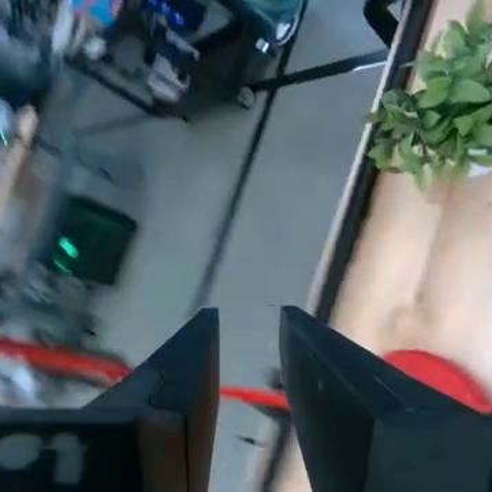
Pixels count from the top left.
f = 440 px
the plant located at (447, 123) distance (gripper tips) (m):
0.349
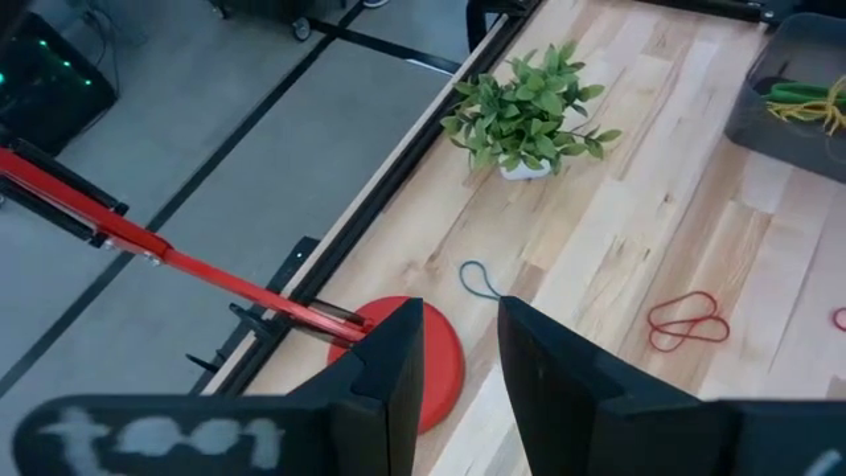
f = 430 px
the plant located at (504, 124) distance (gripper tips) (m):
0.375
